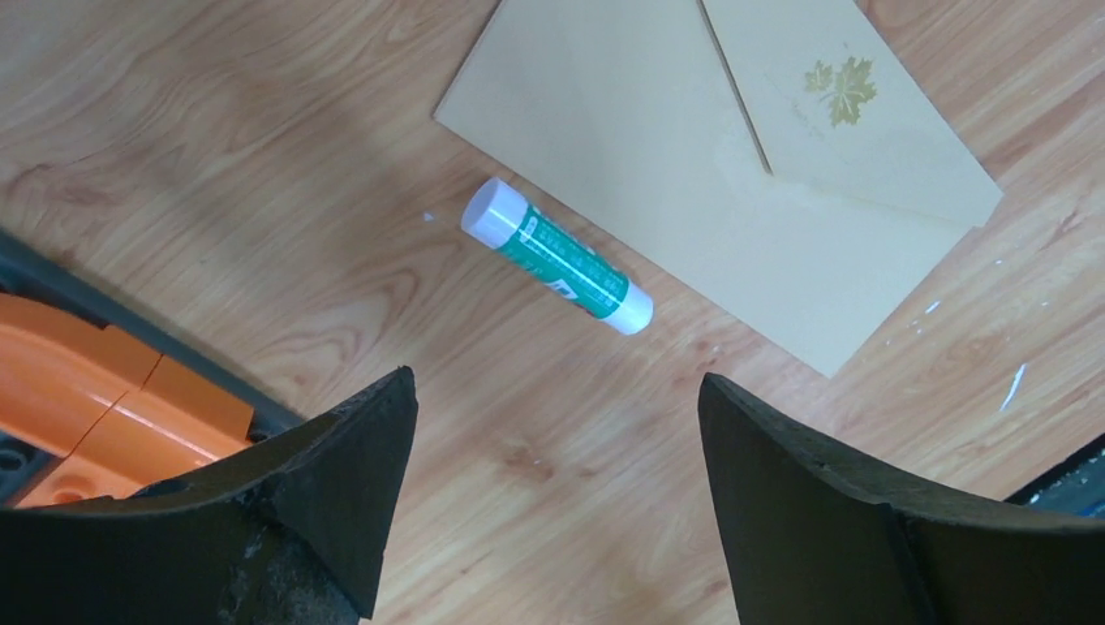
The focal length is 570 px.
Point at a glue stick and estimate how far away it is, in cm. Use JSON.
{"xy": [504, 220], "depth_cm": 17.2}
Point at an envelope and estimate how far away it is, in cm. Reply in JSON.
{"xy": [592, 98], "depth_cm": 18.0}
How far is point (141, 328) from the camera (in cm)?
17.1
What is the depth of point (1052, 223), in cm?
26.9
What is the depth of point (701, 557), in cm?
31.7
